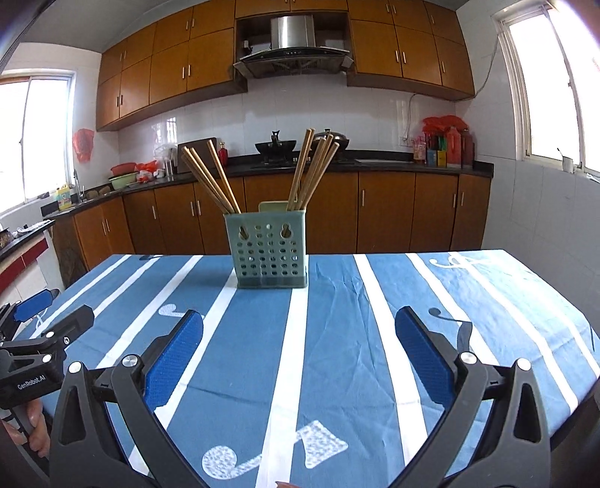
the perforated green holder_width (inches): 5.1
measured distance the blue-and-white striped cloth at (299, 387) to the perforated green holder at (269, 258) (inches): 8.9
sensor-to-blue-and-white striped cloth distance (inches): 8.9
